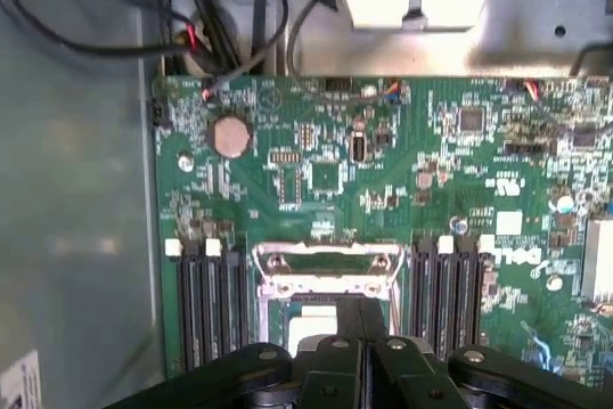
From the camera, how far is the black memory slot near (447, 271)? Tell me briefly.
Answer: About 23.2 cm.
